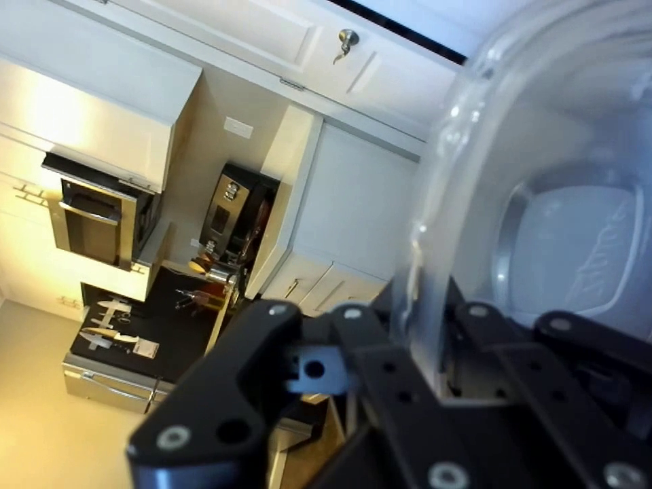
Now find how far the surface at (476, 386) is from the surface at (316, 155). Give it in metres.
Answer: The distance is about 2.15 metres.
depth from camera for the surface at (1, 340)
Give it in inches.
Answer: Estimated at 172 inches.
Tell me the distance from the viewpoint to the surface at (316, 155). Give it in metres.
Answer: Maybe 2.22 metres.
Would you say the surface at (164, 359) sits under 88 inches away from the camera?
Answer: nope
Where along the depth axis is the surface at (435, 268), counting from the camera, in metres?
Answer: Looks like 0.15 metres.
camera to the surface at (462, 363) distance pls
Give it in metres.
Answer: Depth: 0.13 metres.
